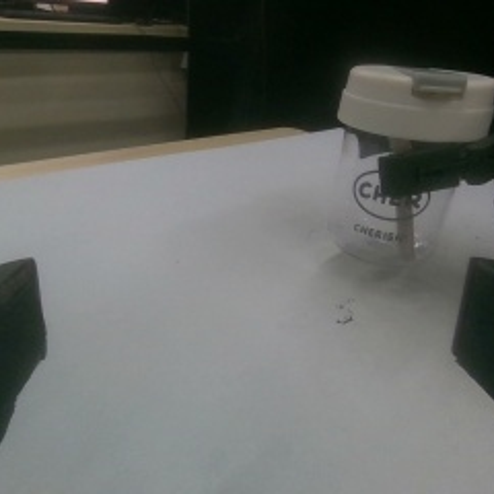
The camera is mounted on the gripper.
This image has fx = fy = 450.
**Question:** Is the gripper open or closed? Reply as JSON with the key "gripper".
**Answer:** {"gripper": "open"}

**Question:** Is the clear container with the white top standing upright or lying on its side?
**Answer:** It is standing upright.

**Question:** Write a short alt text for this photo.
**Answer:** A clear cup with a white lid and dark printed lettering stands on a white surface, seen between two dark gripper fingers.

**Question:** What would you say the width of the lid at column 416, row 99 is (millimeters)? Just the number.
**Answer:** 36

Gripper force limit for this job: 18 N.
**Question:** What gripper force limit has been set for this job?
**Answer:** 18 N

